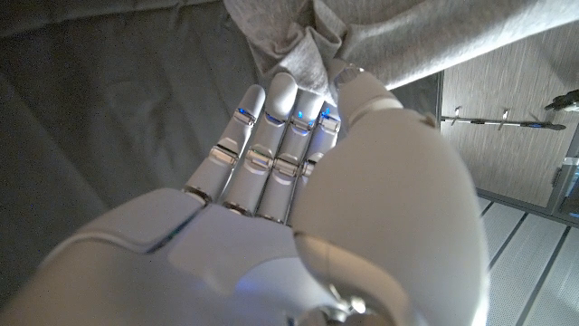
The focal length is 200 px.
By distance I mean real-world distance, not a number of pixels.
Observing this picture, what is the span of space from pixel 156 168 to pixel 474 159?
7.486 feet

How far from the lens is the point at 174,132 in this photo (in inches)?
16.53

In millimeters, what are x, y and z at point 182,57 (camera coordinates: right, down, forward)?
(-206, -203, 398)

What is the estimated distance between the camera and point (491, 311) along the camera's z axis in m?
1.17

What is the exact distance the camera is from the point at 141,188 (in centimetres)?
41.5

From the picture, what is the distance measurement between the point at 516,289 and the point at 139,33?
2057mm

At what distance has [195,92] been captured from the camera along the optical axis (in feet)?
1.39

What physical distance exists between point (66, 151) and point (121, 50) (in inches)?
7.44

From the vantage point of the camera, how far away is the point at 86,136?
355 mm

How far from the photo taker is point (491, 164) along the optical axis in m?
1.63

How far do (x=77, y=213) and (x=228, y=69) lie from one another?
0.39 m

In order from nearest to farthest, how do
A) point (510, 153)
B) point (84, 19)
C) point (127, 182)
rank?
point (84, 19)
point (127, 182)
point (510, 153)

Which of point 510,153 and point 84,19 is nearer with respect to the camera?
point 84,19

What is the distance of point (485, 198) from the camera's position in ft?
5.53

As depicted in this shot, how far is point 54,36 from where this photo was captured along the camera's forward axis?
312 millimetres

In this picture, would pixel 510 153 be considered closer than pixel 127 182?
No

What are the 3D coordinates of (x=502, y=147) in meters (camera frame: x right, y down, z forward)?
(1.658, -0.148, 1.535)

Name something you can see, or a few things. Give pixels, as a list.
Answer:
- fabric [308,50]
